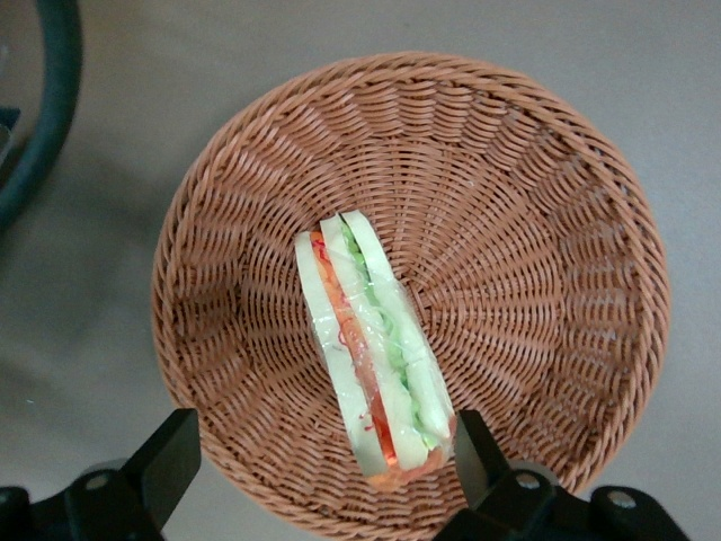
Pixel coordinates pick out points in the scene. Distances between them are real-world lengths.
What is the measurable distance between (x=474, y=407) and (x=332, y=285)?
140mm

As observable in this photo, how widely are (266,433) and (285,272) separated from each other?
109 millimetres

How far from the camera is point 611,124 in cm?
27.6

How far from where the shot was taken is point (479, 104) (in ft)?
0.776

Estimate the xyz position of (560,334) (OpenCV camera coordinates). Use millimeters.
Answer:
(129, 38, 286)

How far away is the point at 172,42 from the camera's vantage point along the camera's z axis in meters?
0.285

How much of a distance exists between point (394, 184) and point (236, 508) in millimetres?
276

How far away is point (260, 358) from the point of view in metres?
0.301

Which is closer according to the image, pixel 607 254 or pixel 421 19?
pixel 607 254

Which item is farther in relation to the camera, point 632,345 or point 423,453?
point 632,345

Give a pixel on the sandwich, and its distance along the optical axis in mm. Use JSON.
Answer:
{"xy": [372, 351], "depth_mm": 212}

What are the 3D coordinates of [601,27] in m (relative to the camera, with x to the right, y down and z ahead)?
(0.146, -0.153, 0.268)

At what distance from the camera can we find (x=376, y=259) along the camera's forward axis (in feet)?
0.795

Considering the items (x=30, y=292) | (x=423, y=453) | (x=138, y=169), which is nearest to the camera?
(x=423, y=453)

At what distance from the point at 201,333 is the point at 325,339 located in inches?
4.04

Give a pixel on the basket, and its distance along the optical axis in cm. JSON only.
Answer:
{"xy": [541, 192], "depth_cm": 26.5}

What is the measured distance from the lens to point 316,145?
26.9cm

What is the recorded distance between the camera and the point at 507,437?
0.292 m

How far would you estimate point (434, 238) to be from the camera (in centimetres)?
27.7
